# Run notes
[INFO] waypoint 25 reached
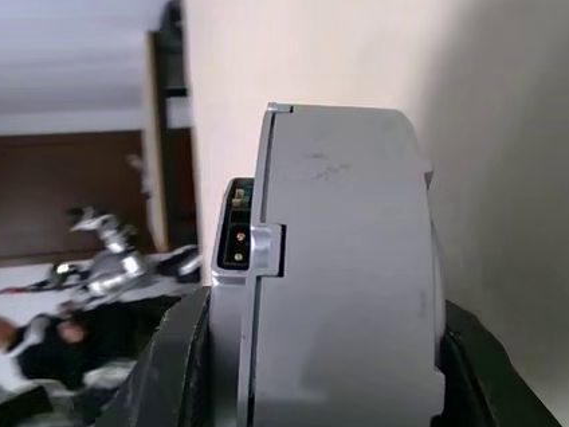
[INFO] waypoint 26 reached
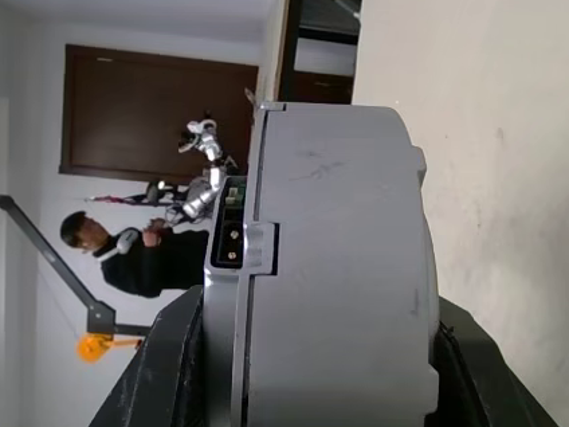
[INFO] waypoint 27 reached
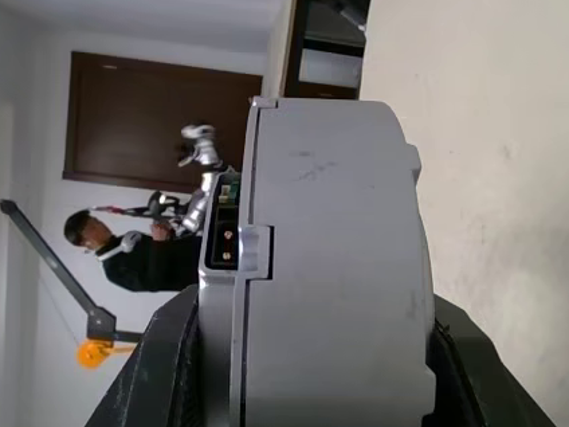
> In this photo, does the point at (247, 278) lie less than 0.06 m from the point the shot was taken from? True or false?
False.
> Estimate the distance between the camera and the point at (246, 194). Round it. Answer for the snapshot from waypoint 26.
0.08 m.
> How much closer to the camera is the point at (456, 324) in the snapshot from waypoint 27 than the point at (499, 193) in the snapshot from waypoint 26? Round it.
0.19 m.
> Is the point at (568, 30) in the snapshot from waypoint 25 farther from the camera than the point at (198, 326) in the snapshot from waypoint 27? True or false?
True.
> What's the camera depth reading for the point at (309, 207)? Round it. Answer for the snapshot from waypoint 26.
0.08 m.
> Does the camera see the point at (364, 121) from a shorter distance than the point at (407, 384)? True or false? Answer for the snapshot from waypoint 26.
False.
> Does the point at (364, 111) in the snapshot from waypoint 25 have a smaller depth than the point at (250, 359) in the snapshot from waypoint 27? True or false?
False.
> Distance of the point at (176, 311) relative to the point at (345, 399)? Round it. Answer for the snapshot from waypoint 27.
0.03 m.
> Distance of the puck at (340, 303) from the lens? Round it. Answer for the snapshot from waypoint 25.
0.07 m.
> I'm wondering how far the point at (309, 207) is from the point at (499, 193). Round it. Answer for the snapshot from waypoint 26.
0.21 m.
